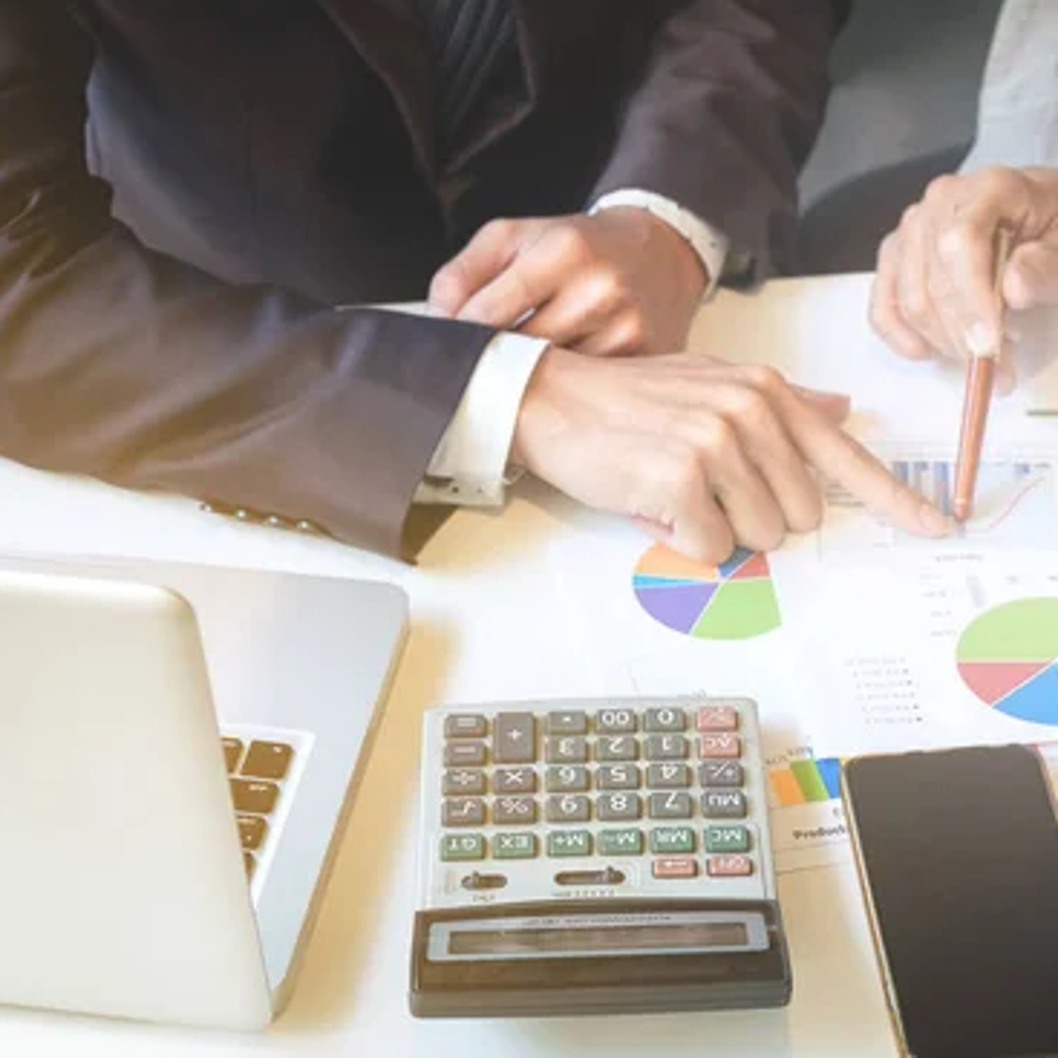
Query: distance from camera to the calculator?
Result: 78.9cm
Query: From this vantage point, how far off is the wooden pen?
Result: 95.1cm
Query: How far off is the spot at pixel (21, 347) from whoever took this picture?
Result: 93.7cm
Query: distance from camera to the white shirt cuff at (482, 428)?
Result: 92.5cm
